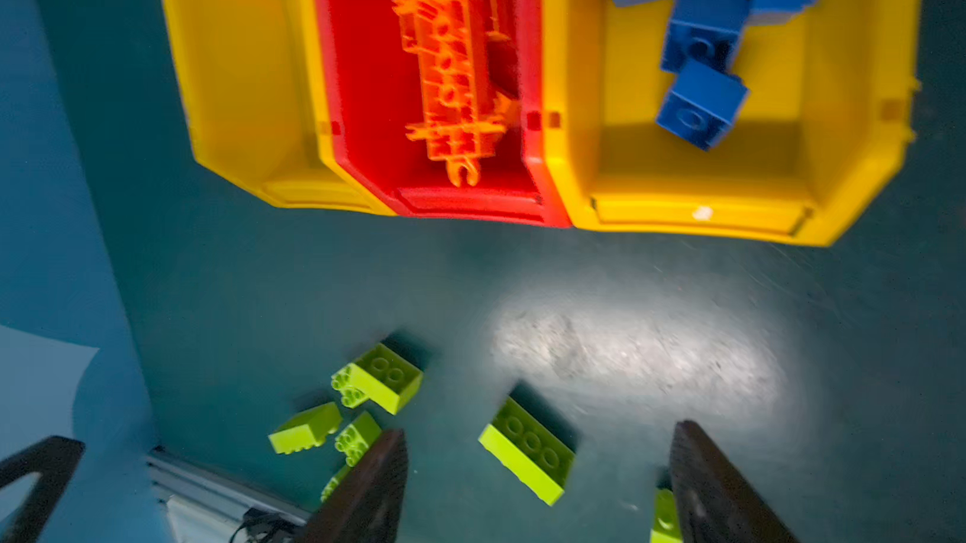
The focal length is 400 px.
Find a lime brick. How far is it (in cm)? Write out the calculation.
Position in the image: (519, 442)
Edges: (494, 419), (565, 483)
Size in the image = √((565 - 494)² + (483 - 419)²) = 96 px
Physical size ≈ 6.3 cm
Depth = focal length × physical size / size in the image = 400 × 6.3 / 96 = 26.2 cm
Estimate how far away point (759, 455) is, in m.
0.24
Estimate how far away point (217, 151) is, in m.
0.26
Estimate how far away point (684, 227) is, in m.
0.20
